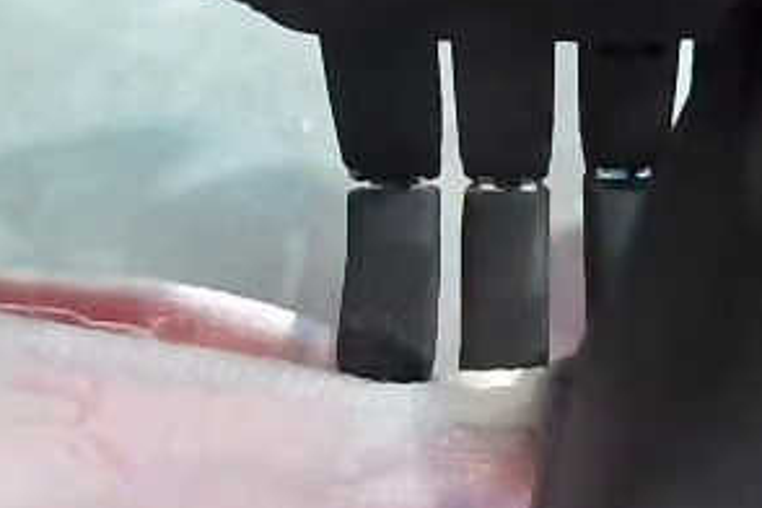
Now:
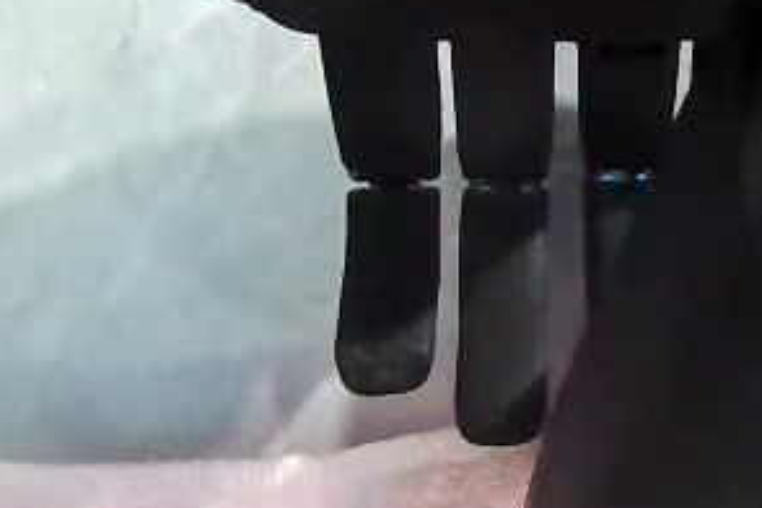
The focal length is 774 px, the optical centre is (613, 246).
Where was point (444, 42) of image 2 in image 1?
on the gripper
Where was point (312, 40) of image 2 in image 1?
on the gripper
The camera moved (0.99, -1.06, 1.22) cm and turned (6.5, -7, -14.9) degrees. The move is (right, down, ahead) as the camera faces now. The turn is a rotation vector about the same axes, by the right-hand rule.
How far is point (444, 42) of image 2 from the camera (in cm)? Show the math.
In image 1: it moves with the camera, so can't triangulate
Depth ≈ 5.4 cm
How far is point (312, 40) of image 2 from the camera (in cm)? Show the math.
In image 1: it moves with the camera, so can't triangulate
Depth ≈ 5.2 cm
